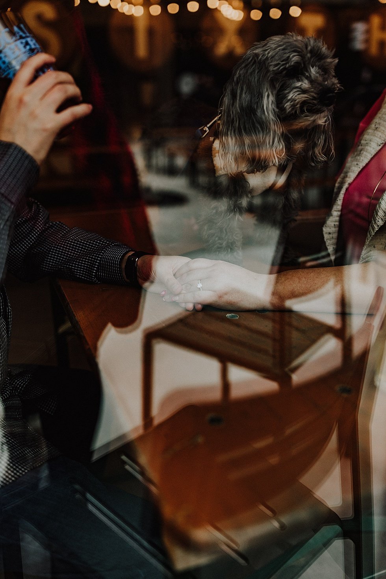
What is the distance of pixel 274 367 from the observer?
684 millimetres

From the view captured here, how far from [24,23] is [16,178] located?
18cm

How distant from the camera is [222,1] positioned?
1.54 meters

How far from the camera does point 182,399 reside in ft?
2.06

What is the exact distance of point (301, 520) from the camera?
62 cm

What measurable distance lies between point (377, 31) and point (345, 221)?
2.58ft

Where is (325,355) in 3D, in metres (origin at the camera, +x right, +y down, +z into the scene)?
(0.22, 0.11, 0.71)

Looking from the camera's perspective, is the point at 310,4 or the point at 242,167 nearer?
the point at 242,167

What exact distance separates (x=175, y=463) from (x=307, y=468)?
0.65 ft

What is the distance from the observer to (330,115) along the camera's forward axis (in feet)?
3.13

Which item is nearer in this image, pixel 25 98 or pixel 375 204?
pixel 25 98

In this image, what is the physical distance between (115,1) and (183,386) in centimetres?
117

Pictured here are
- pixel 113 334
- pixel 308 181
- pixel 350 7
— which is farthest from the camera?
pixel 350 7

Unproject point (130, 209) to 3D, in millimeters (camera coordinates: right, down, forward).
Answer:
(-213, -271, 1488)

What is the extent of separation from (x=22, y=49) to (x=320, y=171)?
786mm

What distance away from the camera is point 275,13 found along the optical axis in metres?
1.11

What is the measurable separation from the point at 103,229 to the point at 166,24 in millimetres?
1030

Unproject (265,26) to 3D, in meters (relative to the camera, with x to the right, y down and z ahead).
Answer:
(0.17, -0.64, 1.06)

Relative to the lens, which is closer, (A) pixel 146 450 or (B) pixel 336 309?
(A) pixel 146 450

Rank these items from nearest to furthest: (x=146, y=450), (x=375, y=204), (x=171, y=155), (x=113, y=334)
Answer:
1. (x=146, y=450)
2. (x=113, y=334)
3. (x=375, y=204)
4. (x=171, y=155)

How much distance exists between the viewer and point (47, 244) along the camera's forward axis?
0.96 m

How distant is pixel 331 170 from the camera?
1.12 metres

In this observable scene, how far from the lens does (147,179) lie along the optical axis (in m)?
1.94
